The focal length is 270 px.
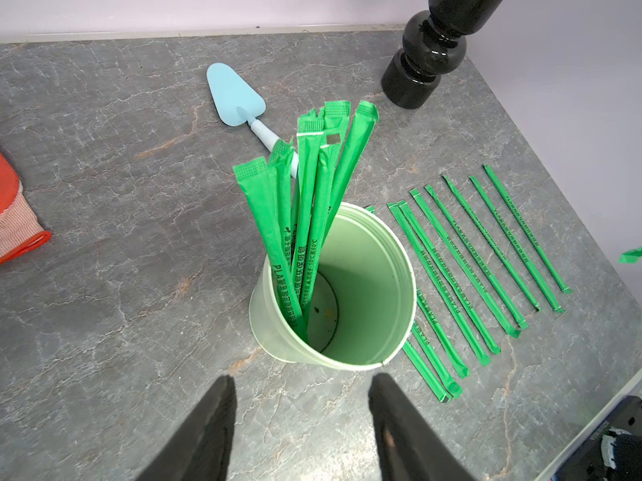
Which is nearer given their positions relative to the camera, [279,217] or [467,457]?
[279,217]

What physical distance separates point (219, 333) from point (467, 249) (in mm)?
373

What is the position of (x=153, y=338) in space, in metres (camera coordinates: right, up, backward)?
(-0.170, -0.093, -0.263)

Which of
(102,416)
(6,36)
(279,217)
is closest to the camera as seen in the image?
(279,217)

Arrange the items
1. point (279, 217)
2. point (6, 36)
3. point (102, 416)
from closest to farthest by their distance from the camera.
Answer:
point (279, 217), point (102, 416), point (6, 36)

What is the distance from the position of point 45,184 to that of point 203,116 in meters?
0.20

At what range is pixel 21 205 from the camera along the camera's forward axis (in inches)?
10.22

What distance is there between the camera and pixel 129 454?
9.00 inches

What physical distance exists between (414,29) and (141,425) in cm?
58.7

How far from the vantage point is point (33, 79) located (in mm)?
310

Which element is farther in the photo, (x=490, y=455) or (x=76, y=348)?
(x=490, y=455)

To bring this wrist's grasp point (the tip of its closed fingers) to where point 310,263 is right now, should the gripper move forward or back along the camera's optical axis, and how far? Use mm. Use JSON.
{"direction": "forward", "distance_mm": 102}

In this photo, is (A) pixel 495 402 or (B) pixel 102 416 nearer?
(B) pixel 102 416

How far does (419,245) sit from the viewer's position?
403 millimetres

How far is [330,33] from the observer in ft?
1.69

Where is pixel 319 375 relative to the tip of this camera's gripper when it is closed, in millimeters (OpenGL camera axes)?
(5, -91, -208)

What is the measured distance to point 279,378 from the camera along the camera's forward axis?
0.29m

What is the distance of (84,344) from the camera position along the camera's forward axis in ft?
0.80

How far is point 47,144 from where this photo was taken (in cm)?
29.1

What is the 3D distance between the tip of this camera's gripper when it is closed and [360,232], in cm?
13.7

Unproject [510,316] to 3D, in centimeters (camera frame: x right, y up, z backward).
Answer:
(27.1, -10.2, -41.7)

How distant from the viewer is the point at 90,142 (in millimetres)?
307

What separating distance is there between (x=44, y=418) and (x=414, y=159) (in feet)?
1.77

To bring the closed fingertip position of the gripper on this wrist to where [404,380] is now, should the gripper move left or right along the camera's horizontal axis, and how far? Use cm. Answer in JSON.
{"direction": "right", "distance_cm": 10.6}

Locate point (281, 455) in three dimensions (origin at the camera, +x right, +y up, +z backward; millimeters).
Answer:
(-40, -199, -267)

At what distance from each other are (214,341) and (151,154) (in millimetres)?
233

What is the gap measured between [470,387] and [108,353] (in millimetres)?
411
